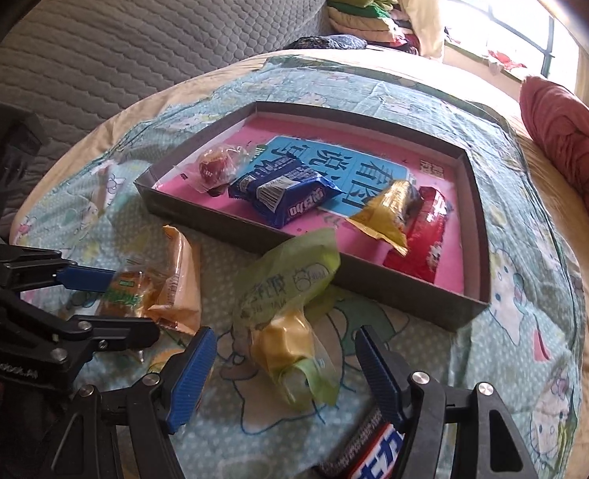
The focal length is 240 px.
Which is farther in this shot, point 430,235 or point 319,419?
point 430,235

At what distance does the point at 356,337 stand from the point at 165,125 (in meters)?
0.418

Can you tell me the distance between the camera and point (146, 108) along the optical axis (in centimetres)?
42.5

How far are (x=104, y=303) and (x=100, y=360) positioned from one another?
0.041 m

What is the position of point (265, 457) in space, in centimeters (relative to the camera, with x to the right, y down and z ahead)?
(-1.4, 11.0, 8.6)

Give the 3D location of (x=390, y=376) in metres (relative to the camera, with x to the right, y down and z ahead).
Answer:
(0.035, 0.048, 0.072)

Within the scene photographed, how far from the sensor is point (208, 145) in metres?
0.271

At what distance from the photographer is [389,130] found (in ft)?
0.891

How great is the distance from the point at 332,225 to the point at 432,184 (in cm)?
13.4

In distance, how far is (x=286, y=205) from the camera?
177 millimetres

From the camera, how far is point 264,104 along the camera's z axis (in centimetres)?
32.0

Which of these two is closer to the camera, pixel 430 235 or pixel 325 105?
pixel 430 235

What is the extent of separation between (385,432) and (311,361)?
0.176 feet

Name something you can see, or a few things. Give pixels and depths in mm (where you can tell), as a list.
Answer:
- green packet (290, 306): 114 mm
- grey quilted mat (92, 67)
- red packet (428, 235): 143 mm

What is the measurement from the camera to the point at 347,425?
98 mm

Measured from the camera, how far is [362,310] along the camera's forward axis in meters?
0.142

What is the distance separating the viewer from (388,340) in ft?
0.426
